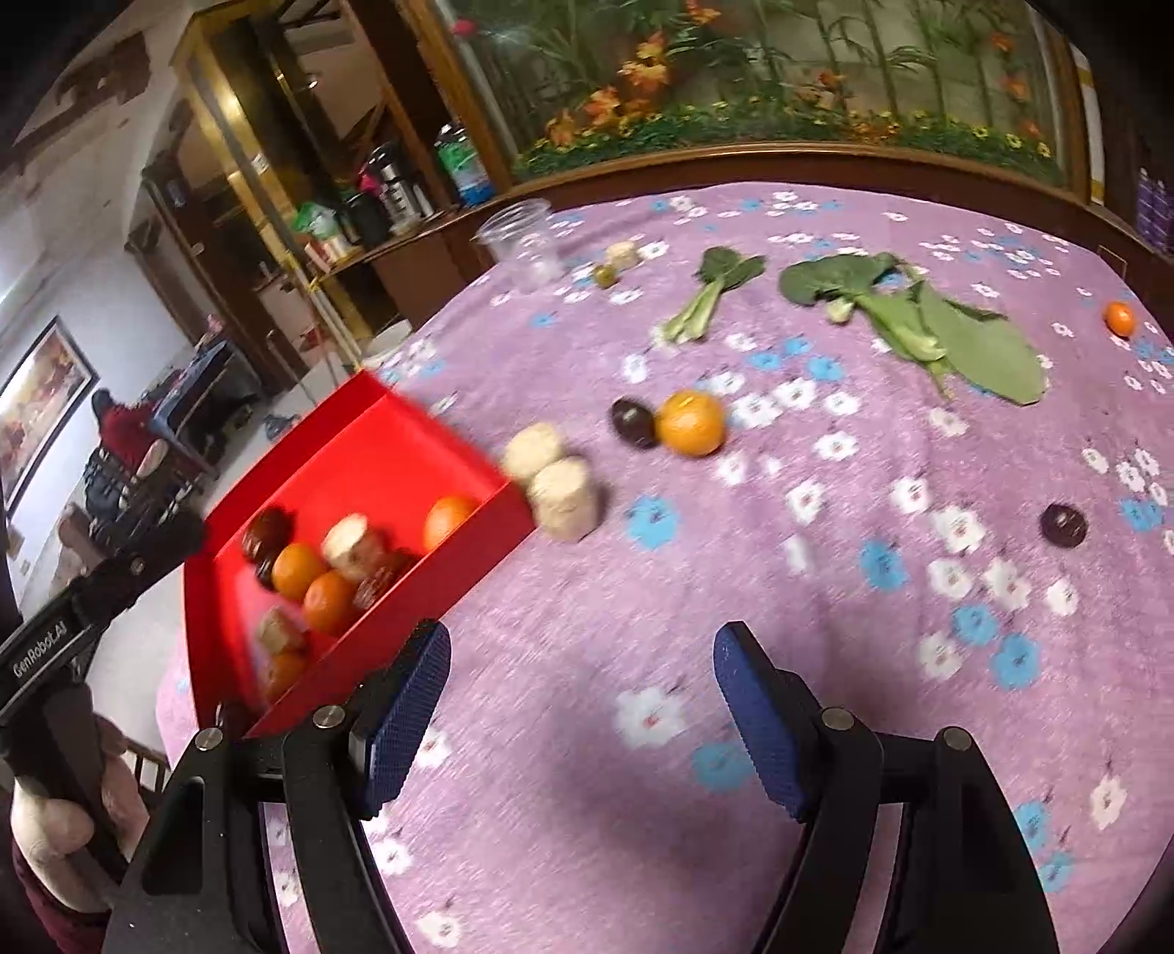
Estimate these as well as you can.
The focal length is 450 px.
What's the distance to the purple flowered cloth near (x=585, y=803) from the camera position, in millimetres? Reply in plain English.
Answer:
The purple flowered cloth near (x=585, y=803) has a depth from the camera of 135 mm.
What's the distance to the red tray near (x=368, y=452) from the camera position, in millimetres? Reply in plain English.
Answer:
The red tray near (x=368, y=452) has a depth from the camera of 314 mm.
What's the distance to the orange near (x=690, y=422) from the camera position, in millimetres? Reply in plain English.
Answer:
The orange near (x=690, y=422) has a depth from the camera of 204 mm.
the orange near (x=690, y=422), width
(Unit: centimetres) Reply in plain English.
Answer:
The orange near (x=690, y=422) measures 3.3 cm across.
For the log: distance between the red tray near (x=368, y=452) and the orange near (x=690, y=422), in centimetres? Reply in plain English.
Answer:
Measured in 3D, the distance from the red tray near (x=368, y=452) to the orange near (x=690, y=422) is 23.9 cm.
